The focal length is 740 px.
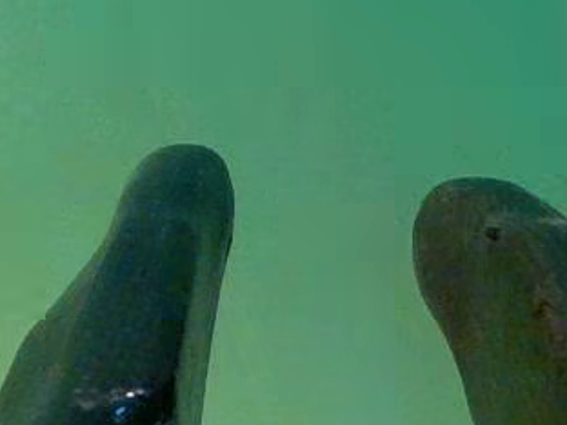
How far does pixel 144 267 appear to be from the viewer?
0.219 feet

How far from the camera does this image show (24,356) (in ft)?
0.213

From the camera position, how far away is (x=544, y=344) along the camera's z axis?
66mm

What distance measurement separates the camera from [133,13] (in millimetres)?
232

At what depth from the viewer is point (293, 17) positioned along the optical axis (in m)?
0.218

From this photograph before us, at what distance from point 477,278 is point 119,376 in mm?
41

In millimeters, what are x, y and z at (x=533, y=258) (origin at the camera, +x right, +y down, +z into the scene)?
(24, 4, 71)

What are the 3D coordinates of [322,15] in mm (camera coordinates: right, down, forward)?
(12, -59, 216)

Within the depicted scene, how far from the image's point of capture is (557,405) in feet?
0.211

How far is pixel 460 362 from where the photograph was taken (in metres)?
0.088

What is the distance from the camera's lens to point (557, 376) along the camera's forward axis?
0.211 feet

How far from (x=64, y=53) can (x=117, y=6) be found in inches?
1.15

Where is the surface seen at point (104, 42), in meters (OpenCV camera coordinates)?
(-0.059, -0.057, 0.241)

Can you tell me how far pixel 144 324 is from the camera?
6.2 centimetres
